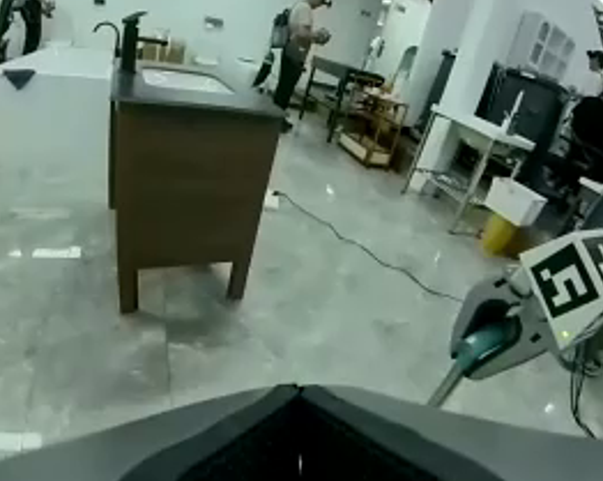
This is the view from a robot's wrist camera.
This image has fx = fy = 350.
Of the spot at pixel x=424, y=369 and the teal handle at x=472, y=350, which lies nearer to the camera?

The teal handle at x=472, y=350

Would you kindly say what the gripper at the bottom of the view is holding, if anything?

Nothing visible

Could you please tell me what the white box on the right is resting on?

The white box is on top of a yellow bin.

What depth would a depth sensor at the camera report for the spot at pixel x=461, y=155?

Approx. 2.88 m

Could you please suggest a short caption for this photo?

Workshop room with a sink cabinet

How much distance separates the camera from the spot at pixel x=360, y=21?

Approx. 4.90 m

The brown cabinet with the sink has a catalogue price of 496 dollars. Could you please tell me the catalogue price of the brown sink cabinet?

496 dollars

